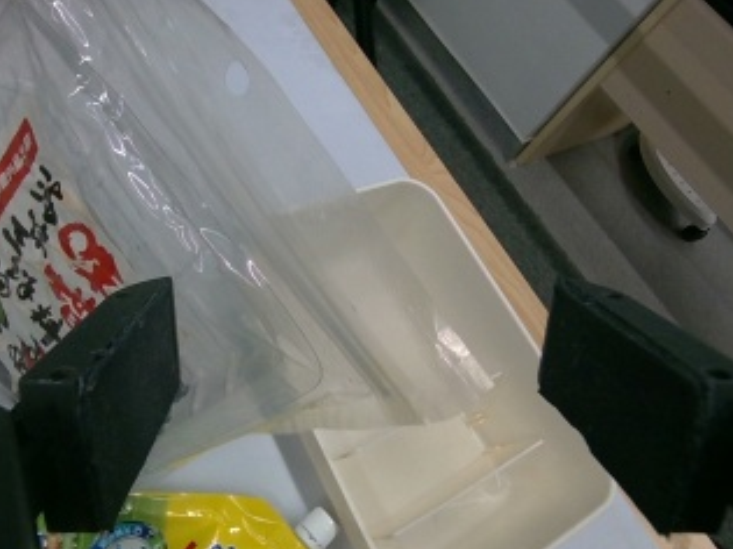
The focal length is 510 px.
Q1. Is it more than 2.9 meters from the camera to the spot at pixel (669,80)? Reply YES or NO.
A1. NO.

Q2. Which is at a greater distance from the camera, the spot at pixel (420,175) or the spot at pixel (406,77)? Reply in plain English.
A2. When the spot at pixel (420,175) and the spot at pixel (406,77) are compared by camera distance, the farther is the spot at pixel (406,77).

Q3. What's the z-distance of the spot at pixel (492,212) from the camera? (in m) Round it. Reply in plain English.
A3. Looking through the camera, the spot at pixel (492,212) is about 1.4 meters away.

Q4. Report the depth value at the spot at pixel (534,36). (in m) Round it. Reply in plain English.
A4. From the lens, the spot at pixel (534,36) is about 1.4 meters away.

